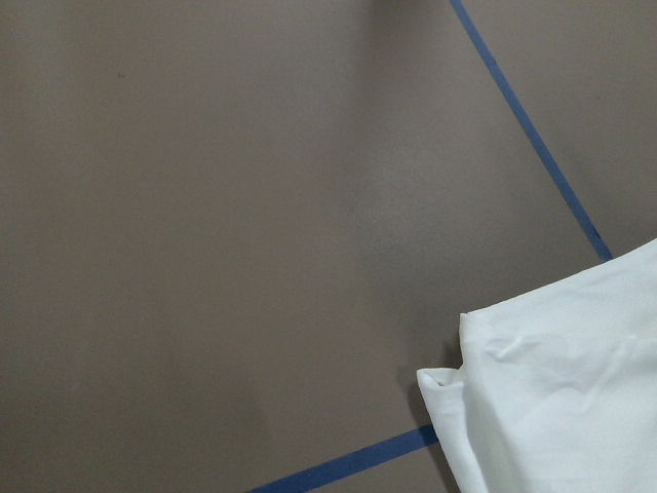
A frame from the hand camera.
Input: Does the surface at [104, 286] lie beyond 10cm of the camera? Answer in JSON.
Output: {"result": true}
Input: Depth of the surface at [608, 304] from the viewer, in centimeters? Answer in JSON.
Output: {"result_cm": 30.3}
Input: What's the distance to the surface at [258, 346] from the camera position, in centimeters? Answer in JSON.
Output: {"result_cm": 27.0}
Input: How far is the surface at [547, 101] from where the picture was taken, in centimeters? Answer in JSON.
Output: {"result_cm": 37.2}
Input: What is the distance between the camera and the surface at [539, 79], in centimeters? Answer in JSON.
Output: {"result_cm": 38.0}
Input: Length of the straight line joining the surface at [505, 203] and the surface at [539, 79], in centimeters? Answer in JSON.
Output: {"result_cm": 12.5}
